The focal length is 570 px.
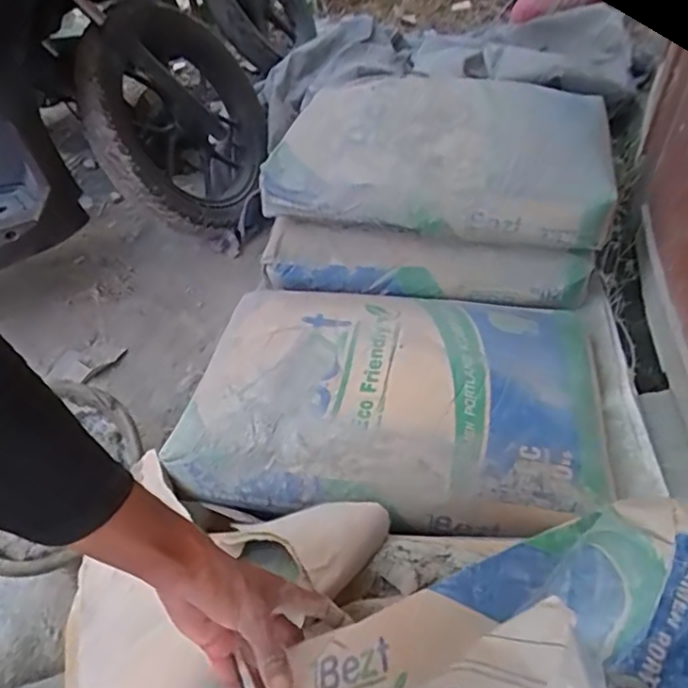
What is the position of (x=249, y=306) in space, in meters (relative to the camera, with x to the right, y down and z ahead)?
(-0.164, -0.066, 1.000)

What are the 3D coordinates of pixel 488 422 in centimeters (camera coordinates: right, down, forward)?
(18.4, 10.0, 73.6)

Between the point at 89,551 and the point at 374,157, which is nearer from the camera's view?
the point at 89,551

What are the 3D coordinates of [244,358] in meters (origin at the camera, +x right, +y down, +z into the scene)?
(-0.151, 0.021, 0.869)

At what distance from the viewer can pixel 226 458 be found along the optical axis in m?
0.744

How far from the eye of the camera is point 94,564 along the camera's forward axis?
0.695 metres

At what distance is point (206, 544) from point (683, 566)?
34.4cm

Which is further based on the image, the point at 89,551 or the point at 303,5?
the point at 303,5

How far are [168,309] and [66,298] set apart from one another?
246 millimetres

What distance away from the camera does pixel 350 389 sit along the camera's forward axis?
79.8 centimetres

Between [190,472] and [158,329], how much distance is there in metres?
0.555

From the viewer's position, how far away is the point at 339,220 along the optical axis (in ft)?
3.266

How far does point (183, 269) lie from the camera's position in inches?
50.53

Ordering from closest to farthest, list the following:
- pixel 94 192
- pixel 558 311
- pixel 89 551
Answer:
pixel 89 551, pixel 558 311, pixel 94 192

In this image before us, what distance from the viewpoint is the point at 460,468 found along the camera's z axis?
0.700 metres

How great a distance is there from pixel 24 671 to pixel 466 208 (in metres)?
0.946

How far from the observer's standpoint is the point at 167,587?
45.4 cm

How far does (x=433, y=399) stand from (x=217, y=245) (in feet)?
2.479

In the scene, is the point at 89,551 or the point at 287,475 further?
the point at 287,475

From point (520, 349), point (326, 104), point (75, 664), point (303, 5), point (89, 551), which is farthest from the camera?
point (303, 5)

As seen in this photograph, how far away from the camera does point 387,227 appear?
3.155 ft

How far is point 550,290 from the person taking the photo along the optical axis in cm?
100.6

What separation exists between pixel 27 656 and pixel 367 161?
92.1 centimetres
